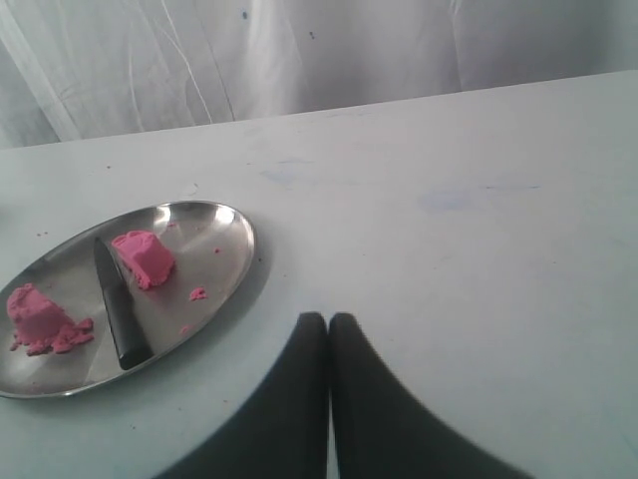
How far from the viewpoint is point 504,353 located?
28.0 centimetres

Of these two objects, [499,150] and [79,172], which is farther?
[79,172]

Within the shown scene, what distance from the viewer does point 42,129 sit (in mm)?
962

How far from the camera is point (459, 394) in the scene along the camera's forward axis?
0.867 feet

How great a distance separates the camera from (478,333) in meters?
0.296

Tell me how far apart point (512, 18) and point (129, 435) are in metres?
0.616

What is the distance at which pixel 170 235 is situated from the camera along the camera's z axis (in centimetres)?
47.6

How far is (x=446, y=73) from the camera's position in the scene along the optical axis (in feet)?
2.252

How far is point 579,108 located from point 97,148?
0.675m

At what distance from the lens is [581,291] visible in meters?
0.306

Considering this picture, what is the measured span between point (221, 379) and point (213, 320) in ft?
0.180

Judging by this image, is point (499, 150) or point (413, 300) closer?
point (413, 300)

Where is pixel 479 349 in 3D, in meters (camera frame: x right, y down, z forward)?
(0.094, 0.079, 0.286)

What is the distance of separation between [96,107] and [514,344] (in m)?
0.849

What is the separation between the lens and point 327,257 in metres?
0.396

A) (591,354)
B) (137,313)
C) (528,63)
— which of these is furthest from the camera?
(528,63)

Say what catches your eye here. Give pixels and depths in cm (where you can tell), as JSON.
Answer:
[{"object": "knife", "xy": [117, 304]}, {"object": "dough", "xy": [145, 256], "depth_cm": 40.7}, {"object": "plate", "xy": [234, 270]}]

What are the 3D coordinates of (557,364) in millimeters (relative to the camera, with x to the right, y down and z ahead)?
(129, 81, 266)
